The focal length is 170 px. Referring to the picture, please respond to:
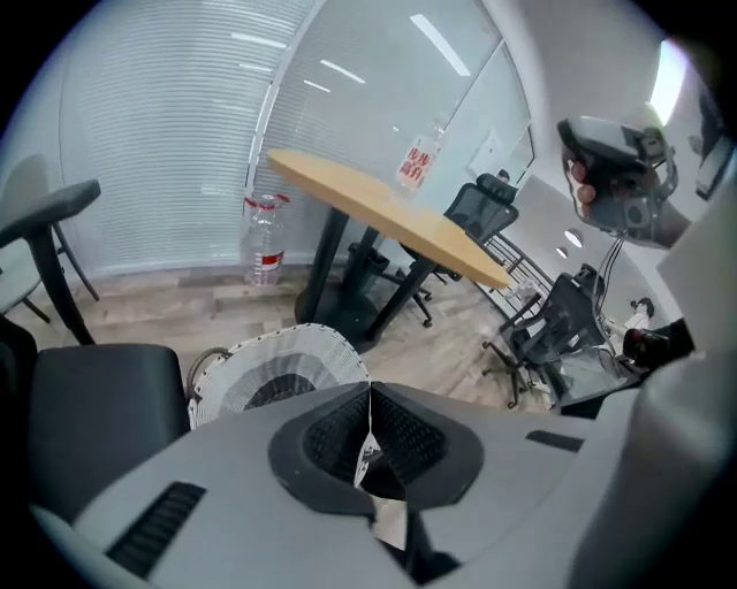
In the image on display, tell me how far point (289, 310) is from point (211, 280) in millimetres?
511

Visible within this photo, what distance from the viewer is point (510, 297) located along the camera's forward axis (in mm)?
2413

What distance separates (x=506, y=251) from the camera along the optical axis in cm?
246.1

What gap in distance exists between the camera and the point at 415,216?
35.6 cm

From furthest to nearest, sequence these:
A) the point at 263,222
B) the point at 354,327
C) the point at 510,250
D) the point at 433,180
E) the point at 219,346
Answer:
the point at 510,250
the point at 433,180
the point at 354,327
the point at 263,222
the point at 219,346

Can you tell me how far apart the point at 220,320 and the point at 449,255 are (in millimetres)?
988

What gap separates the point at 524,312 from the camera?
6.214 ft

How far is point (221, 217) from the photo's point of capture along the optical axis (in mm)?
728

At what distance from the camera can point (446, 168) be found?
1.186 metres

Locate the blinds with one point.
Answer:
(173, 137)

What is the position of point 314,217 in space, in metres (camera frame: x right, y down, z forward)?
(-0.347, -0.513, 1.032)

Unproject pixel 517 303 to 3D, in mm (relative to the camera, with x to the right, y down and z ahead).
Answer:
(2514, 95, 2411)

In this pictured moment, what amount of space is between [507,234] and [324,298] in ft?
10.779

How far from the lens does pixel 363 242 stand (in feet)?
3.345

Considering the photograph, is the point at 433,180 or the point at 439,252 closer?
the point at 439,252

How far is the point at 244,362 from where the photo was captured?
35.7 cm

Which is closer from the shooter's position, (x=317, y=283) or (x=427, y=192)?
(x=317, y=283)

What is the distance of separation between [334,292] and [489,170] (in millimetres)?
2083
